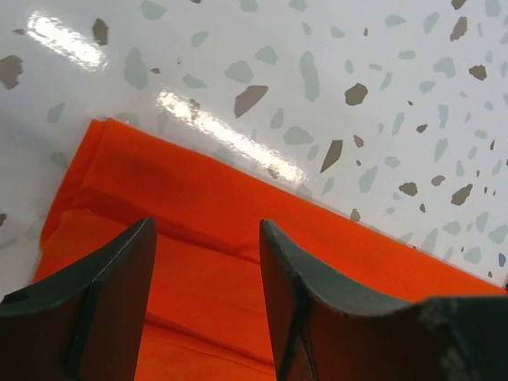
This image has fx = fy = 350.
Along the camera's viewing axis, the orange cloth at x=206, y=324 is nine inches out.
